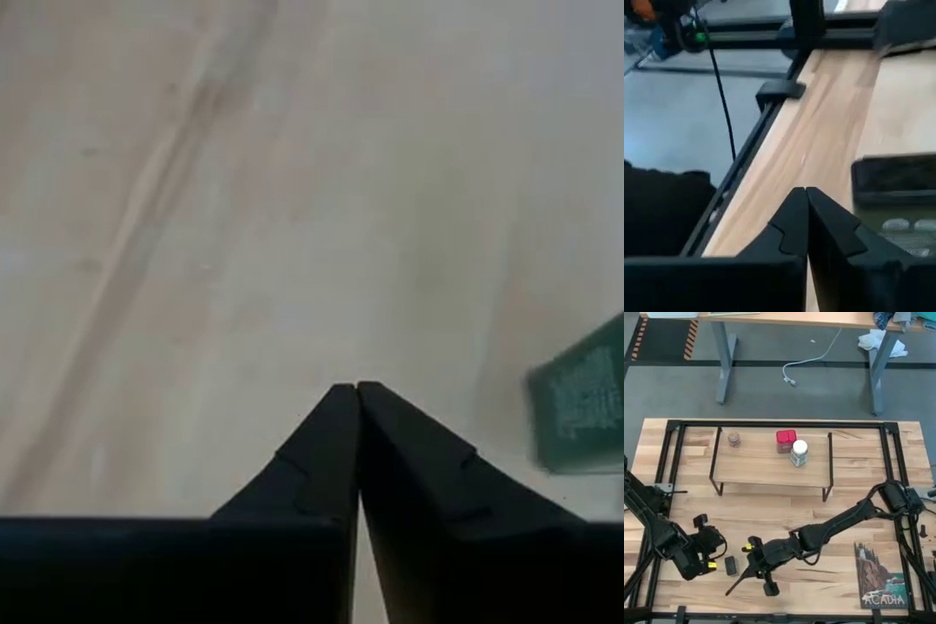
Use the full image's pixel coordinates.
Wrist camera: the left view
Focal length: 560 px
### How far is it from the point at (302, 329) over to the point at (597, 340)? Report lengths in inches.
~3.6 inches

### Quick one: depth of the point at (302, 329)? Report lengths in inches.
~7.6 inches

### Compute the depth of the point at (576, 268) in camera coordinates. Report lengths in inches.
~7.9 inches

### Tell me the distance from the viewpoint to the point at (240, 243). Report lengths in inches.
~8.1 inches

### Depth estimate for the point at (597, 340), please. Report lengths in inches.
~5.3 inches

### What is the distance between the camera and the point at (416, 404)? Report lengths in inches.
~7.2 inches

